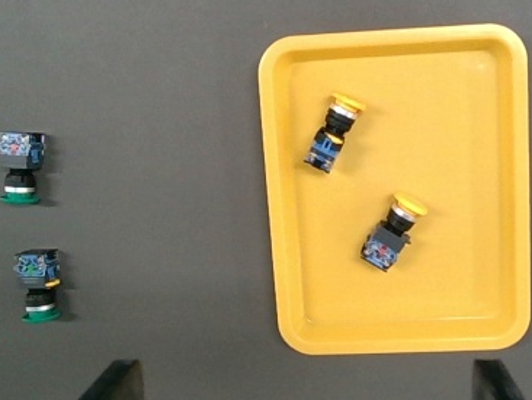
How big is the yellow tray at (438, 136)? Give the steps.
Real span ≈ 33.1 cm
Opposite edges: (390, 31), (409, 350)
Span in pixels = √((409 - 390)² + (350 - 31)²) = 320 px
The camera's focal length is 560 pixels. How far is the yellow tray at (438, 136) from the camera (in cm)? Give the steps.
Depth = focal length × real span / span in pixels = 560 × 33.1 / 320 = 57.9 cm
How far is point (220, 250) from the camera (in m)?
0.630
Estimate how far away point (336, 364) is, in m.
0.640
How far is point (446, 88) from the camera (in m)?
0.583
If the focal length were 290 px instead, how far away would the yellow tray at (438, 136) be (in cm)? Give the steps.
Depth = focal length × real span / span in pixels = 290 × 33.1 / 320 = 30.0 cm
